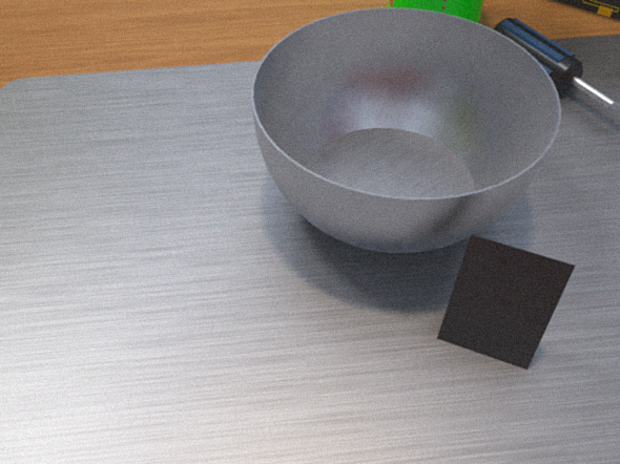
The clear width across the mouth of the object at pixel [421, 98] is 14.2 centimetres.
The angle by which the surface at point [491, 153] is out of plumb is 34 degrees.
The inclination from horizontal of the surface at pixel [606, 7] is 90 degrees.
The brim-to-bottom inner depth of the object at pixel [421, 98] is 6.3 centimetres.
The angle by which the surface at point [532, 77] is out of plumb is 2 degrees.
